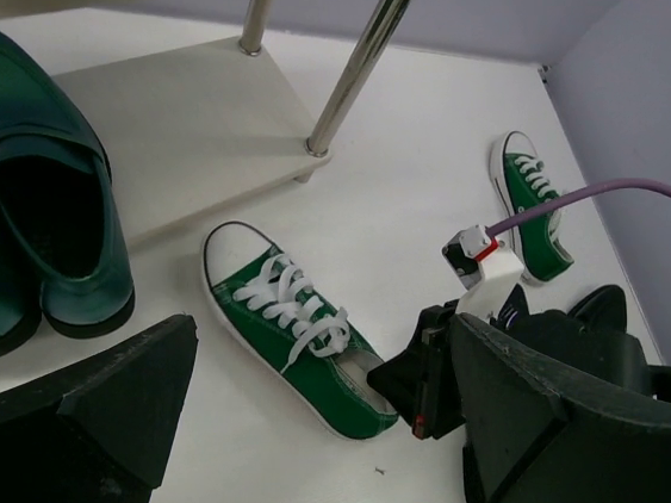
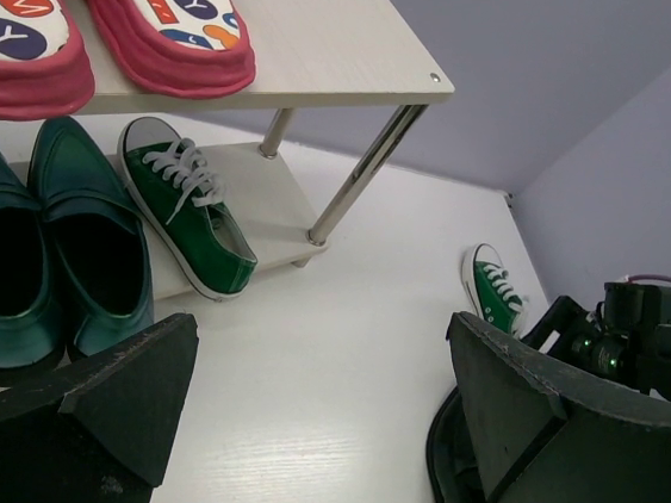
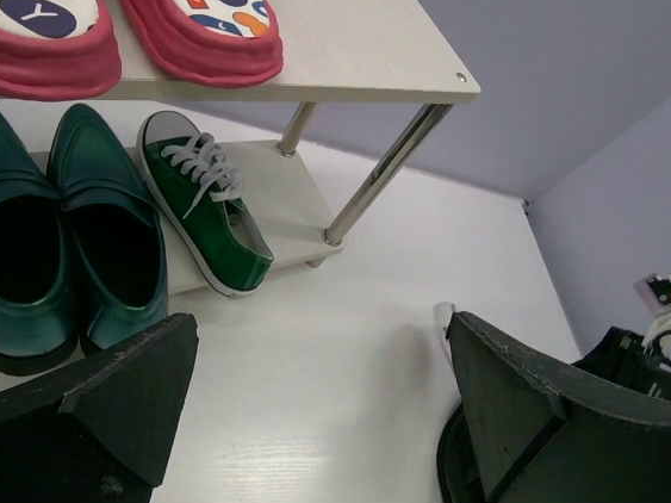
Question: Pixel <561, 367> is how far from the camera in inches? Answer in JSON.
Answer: {"estimate_in": 3.7}

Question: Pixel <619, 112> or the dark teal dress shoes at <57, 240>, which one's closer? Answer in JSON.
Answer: {"estimate": "dark teal dress shoes at <57, 240>"}

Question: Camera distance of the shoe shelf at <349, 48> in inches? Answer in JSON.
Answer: {"estimate_in": 14.7}

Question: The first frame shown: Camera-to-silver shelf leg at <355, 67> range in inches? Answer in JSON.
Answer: {"estimate_in": 17.7}

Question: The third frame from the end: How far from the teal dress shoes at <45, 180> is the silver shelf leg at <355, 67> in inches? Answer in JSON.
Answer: {"estimate_in": 11.3}

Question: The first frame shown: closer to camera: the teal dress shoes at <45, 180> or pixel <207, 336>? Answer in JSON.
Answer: {"estimate": "teal dress shoes at <45, 180>"}

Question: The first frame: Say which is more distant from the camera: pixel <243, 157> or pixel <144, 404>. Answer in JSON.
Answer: {"estimate": "pixel <243, 157>"}

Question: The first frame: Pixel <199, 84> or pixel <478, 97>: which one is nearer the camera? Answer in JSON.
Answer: {"estimate": "pixel <199, 84>"}

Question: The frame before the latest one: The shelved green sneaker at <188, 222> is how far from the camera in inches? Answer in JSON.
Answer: {"estimate_in": 20.3}

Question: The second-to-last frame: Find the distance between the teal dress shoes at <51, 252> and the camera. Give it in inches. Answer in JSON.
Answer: {"estimate_in": 15.4}

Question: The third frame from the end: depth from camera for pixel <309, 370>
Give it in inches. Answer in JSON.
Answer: {"estimate_in": 17.0}

